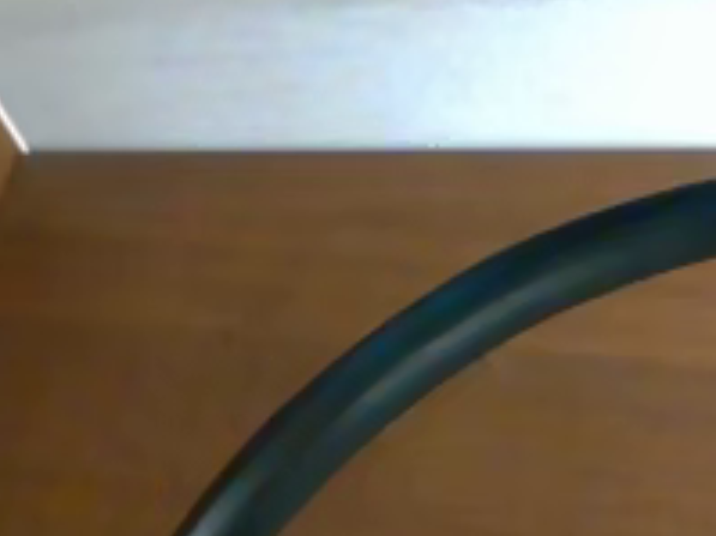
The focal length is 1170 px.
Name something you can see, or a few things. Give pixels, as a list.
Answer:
- black cable [627, 239]

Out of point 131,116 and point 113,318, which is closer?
point 113,318

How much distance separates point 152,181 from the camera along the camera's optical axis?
2.694 ft

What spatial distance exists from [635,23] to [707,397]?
0.205 meters

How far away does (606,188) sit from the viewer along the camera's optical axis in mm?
730

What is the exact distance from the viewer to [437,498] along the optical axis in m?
0.624

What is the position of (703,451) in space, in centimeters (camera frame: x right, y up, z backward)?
(16.7, -9.2, -61.1)

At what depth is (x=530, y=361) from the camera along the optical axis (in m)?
0.665

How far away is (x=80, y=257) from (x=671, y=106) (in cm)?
38.4

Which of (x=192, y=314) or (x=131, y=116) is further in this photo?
(x=131, y=116)

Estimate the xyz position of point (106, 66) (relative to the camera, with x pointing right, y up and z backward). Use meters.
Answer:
(-0.173, 0.137, -0.786)

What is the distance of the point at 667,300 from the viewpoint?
0.672 m

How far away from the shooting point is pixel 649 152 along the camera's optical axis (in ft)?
2.421

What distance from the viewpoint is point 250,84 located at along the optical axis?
77.1 cm

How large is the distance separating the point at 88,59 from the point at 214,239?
151 mm

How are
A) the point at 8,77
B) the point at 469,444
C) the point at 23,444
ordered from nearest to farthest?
the point at 469,444
the point at 23,444
the point at 8,77

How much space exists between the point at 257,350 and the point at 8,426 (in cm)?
16.5

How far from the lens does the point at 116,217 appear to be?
2.650 ft
